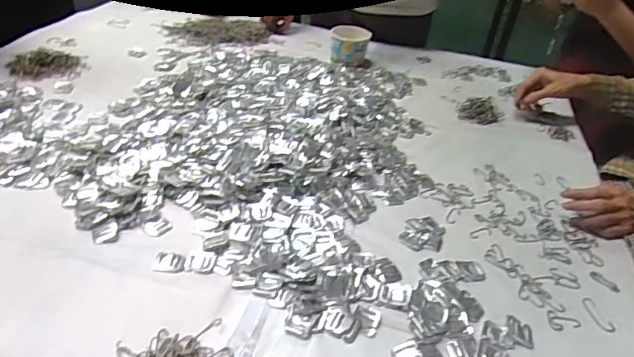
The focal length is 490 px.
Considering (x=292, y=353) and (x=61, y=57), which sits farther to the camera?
(x=61, y=57)

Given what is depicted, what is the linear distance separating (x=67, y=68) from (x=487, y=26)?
6.155ft

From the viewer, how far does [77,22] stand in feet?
4.27

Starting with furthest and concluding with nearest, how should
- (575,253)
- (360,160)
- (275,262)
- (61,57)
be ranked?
(61,57)
(360,160)
(575,253)
(275,262)

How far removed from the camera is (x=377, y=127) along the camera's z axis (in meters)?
0.93

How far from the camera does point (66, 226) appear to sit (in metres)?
0.64

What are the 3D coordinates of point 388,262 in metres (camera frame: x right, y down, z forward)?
(0.093, 0.108, 0.632)

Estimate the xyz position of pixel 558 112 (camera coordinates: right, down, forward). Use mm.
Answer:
(556, -151, 1121)

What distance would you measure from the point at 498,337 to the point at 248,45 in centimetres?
94.9

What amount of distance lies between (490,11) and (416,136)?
1.64 meters

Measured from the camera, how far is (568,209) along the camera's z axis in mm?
754

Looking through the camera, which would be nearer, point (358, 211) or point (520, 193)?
point (358, 211)

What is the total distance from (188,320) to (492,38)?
7.193 feet

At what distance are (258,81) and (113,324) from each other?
2.148ft

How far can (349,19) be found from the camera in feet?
4.70

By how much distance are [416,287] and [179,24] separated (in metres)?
1.04

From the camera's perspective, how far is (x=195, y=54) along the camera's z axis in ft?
3.85

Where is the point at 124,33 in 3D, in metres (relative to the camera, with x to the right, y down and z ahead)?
(-0.500, -0.377, 1.265)

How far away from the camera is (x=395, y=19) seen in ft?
4.56

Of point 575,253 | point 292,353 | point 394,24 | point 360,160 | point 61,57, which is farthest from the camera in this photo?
point 394,24

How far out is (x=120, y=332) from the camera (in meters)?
0.51

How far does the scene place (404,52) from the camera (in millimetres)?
1314

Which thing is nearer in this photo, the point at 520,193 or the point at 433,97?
the point at 520,193
